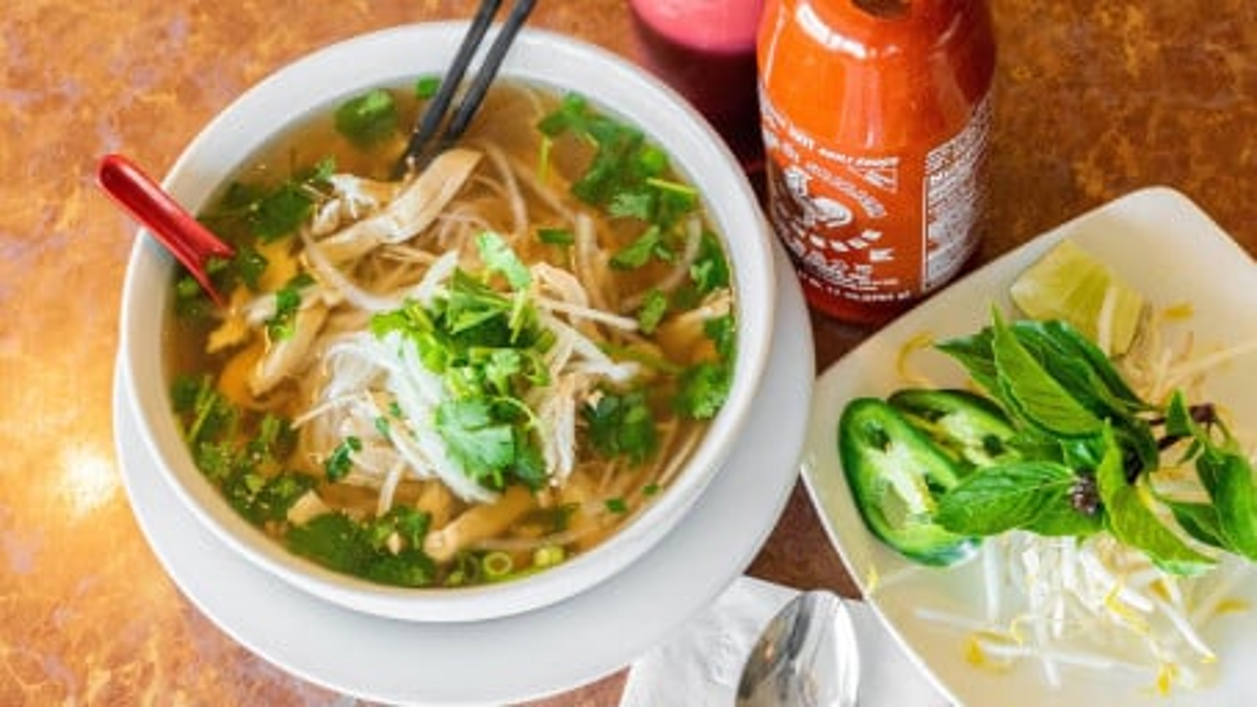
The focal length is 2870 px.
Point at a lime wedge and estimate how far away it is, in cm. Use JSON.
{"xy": [1081, 296], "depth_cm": 93.5}
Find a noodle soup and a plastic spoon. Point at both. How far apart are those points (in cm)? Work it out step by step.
Noodle soup: at (451, 341), depth ≈ 88.8 cm
Plastic spoon: at (164, 219), depth ≈ 91.1 cm
Gap across the image ≈ 10.0 cm
Depth gap = 91.1 − 88.8 = 2.3 cm
Distance = √(gap across the image² + depth gap²) = √(10.0² + 2.3²) = 10.3 cm
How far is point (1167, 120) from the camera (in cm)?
99.8
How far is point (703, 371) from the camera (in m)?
0.90
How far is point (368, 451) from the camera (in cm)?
89.9
